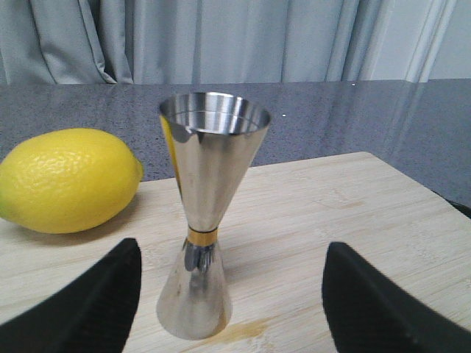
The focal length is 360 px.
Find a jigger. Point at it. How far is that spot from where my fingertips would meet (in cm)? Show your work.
Where the fingertips would meet: at (234, 264), depth ~ 11.6 cm
Jigger: at (219, 117), depth ~ 16.2 cm
Ahead = object depth - fingertip depth = 16.2 - 11.6 = 4.6 cm
Right of the fingertips ~ -0.7 cm
Down from the fingertips ~ -5.3 cm
Total distance = sqrt(ahead**2 + right**2 + down**2) = sqrt(4.6**2 + (-0.7)**2 + (-5.3)**2) = 7.1 cm
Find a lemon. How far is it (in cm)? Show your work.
Pixel: (68, 179)
Edges: (71, 129), (71, 232)
Size in the image = 232 - 129 = 103 px
Real size ~ 6.5 cm
Depth = focal length * real size / size in the image = 360 * 6.5 / 103 = 22.7 cm
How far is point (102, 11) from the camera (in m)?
0.52
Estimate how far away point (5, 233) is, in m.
0.23
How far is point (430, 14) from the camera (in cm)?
81.3
